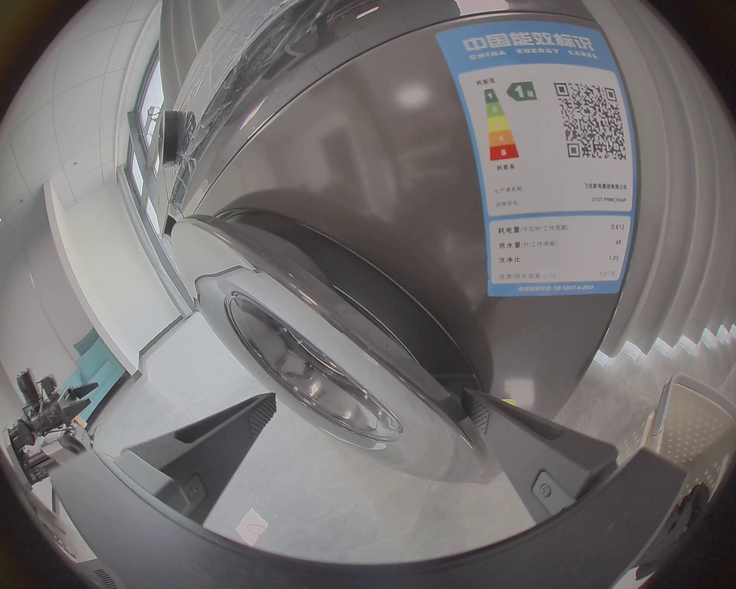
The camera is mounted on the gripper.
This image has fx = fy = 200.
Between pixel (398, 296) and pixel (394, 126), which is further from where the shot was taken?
pixel (398, 296)
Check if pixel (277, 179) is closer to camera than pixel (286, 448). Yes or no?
Yes.
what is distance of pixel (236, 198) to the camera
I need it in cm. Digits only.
12.2
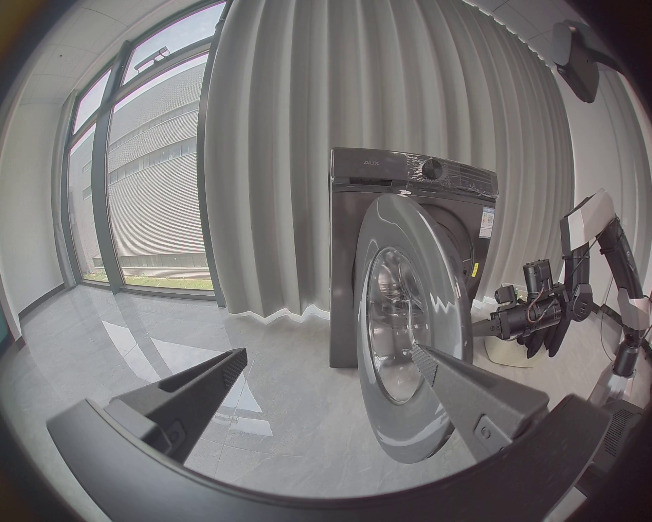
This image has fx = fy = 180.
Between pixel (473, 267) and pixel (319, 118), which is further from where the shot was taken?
pixel (319, 118)
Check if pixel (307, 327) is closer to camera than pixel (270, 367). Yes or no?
No.
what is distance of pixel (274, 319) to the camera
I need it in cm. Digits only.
105.7
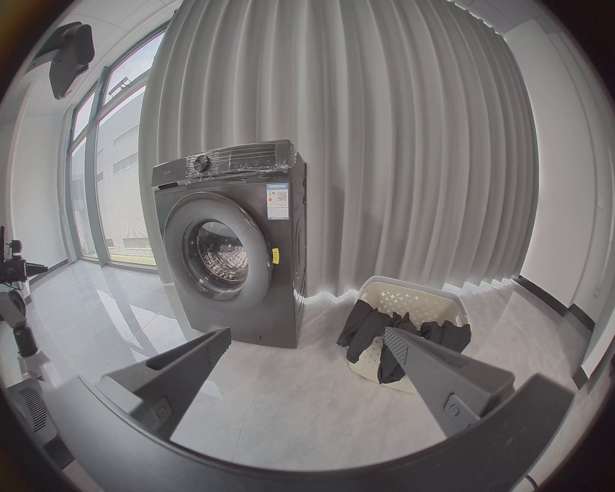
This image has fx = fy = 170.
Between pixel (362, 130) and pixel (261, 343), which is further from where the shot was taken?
pixel (362, 130)
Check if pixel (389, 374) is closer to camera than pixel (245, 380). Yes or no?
Yes.
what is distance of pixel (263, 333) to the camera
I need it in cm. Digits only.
66.9
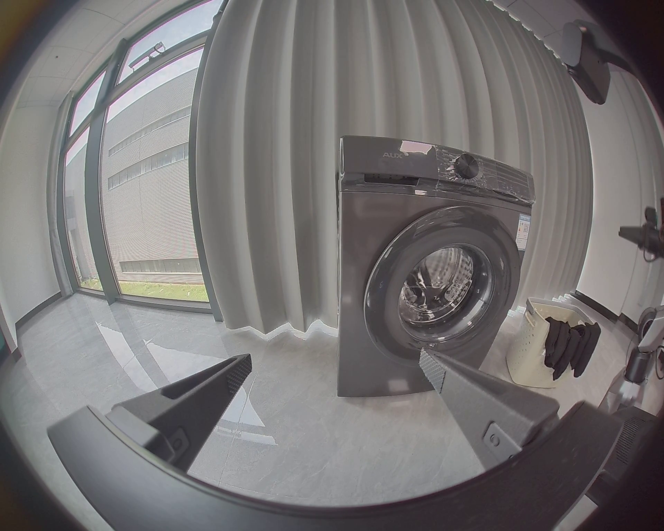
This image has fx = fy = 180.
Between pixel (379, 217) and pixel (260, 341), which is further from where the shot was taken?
pixel (260, 341)
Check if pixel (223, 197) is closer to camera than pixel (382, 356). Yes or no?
No.
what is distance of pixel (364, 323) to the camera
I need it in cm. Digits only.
47.0
